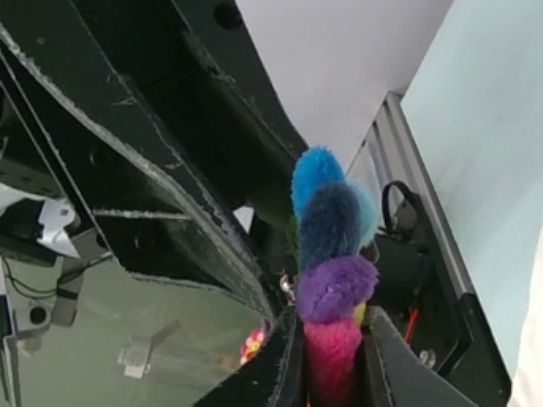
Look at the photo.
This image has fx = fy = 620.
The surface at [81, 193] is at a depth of 7.7 inches.
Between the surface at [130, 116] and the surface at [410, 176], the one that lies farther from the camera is the surface at [410, 176].
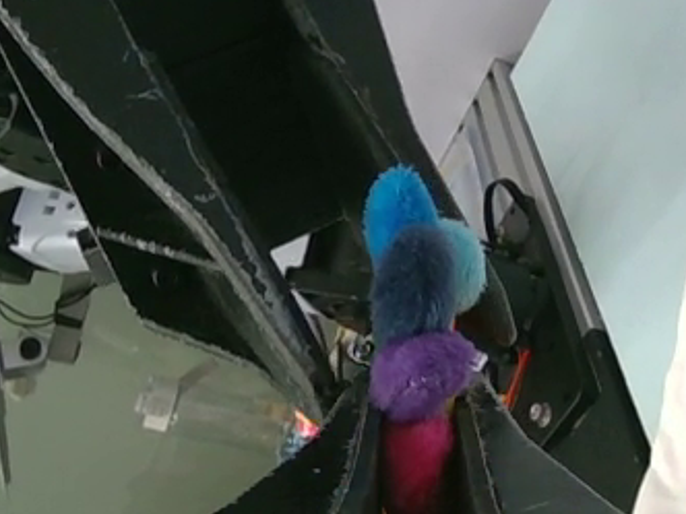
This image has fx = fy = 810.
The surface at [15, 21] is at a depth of 5.9 inches.
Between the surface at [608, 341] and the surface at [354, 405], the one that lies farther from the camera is the surface at [608, 341].
